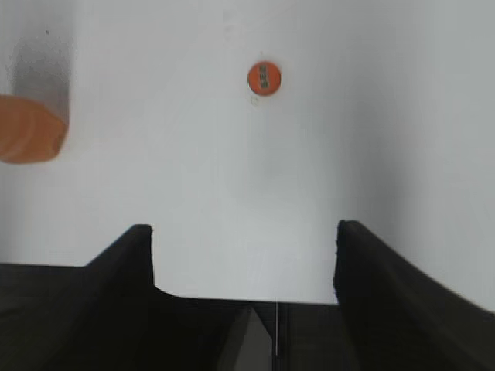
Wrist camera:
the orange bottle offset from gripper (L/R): left by 16.6 cm
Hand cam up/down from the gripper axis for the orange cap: up
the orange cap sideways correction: right by 2.0 cm
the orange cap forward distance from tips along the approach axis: 21.0 cm
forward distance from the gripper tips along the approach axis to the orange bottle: 19.5 cm
